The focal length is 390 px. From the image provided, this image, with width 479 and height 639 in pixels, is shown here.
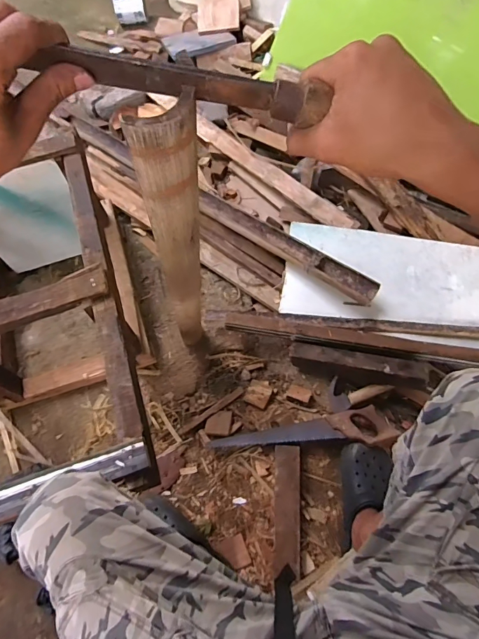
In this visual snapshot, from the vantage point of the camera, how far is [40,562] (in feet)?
1.501

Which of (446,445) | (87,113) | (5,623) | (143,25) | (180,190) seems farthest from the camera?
(143,25)

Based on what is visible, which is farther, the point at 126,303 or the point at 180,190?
the point at 126,303

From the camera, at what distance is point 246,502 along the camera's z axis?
0.925 metres

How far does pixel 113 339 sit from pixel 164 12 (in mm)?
1967

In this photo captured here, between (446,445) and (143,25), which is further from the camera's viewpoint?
(143,25)

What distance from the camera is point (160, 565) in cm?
49.1

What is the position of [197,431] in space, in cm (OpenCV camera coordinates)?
(-10.7, 28.6, 100.7)

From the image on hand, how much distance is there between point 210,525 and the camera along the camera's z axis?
35.61 inches

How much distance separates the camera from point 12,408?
1.045 meters

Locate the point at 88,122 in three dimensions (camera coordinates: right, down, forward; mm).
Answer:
(-577, -754, 1505)

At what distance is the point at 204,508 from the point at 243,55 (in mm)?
1535

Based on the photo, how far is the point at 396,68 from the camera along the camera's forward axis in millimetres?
243

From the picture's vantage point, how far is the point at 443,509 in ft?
1.658

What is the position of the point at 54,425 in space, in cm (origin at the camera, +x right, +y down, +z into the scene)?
(-48.5, 27.8, 102.9)

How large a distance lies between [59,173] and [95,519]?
33.29 inches

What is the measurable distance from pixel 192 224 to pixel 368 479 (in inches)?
27.63

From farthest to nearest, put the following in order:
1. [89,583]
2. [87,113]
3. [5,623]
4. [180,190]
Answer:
[87,113] → [5,623] → [89,583] → [180,190]

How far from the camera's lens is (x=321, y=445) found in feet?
3.154

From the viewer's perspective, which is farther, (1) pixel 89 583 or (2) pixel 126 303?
(2) pixel 126 303

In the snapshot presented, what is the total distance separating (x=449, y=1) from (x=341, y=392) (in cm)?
104.1

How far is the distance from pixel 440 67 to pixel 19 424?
1495 millimetres

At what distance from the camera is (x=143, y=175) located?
0.313 meters
